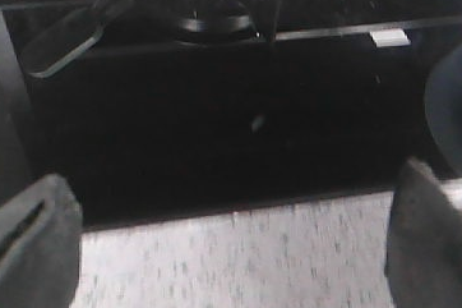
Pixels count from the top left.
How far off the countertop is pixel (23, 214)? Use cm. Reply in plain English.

Its height is 18.2cm.

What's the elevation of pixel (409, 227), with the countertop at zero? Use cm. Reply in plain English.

Its height is 17.1cm.

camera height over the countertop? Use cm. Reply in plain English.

It's 27.1cm up.

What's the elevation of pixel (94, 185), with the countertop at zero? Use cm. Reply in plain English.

Its height is 0.0cm.

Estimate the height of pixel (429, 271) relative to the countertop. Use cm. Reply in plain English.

It's 17.6cm up.

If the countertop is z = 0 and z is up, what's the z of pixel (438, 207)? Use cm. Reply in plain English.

It's 18.2cm up.

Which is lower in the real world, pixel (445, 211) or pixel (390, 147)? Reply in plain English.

It's pixel (390, 147).

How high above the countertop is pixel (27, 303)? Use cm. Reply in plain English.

Its height is 17.8cm.

